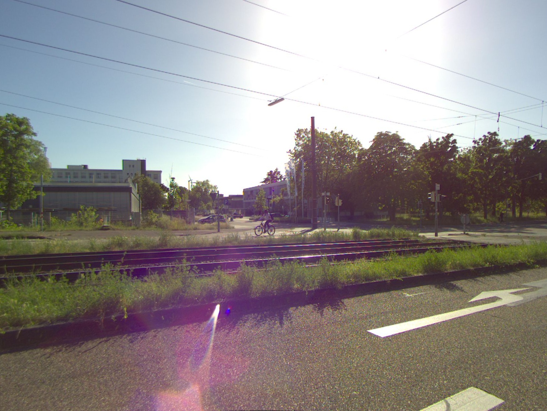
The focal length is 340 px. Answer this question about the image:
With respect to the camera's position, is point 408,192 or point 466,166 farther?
point 466,166

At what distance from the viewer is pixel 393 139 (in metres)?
48.6

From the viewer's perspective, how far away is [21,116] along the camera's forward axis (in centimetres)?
2386

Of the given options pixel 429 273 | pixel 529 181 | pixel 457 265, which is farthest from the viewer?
pixel 529 181

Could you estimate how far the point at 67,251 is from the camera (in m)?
10.3

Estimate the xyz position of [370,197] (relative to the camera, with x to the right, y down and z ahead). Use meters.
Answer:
(13.69, -1.02, 47.99)

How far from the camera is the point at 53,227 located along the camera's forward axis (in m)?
18.4

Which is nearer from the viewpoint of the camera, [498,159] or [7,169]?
[7,169]

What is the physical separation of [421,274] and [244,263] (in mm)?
4458

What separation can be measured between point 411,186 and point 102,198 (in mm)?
41356

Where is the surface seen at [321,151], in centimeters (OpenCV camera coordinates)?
(863, -932, 6103)

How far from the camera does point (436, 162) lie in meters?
50.1

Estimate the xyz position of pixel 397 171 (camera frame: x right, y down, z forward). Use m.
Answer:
(16.52, -4.43, 45.63)

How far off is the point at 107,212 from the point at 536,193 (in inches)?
2639

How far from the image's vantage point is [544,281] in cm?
743

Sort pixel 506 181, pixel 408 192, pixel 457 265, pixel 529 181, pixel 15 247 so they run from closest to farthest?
1. pixel 457 265
2. pixel 15 247
3. pixel 408 192
4. pixel 506 181
5. pixel 529 181

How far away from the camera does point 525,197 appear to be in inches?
2584

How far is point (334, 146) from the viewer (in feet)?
213

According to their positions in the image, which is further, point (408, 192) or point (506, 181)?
point (506, 181)

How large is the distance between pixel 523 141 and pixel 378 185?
112ft

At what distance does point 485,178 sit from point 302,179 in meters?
28.5

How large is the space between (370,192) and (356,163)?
6.54 metres

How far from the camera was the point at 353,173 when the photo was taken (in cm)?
5066
